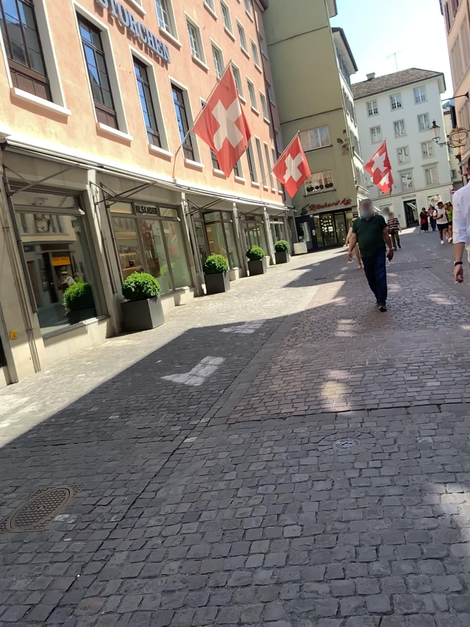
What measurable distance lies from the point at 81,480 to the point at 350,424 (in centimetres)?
184

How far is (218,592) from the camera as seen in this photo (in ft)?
6.82

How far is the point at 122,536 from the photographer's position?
2668 mm

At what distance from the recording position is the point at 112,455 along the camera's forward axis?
3.78 meters

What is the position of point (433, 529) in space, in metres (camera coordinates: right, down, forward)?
(0.84, 0.92, 2.22)

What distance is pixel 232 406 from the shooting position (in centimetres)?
444

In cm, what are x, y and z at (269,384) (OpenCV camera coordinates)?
(31, 68, 488)

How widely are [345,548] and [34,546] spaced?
163 cm

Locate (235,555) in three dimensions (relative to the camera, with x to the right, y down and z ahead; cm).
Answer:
(0, 107, 230)

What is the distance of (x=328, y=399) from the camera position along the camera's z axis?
4.16m

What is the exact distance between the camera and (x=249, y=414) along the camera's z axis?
13.7 ft

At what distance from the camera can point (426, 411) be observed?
352 cm

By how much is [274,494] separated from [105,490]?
3.68 ft

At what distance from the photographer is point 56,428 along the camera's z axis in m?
4.59

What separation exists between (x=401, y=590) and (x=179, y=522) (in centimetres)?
121

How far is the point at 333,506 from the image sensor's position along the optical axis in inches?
99.7
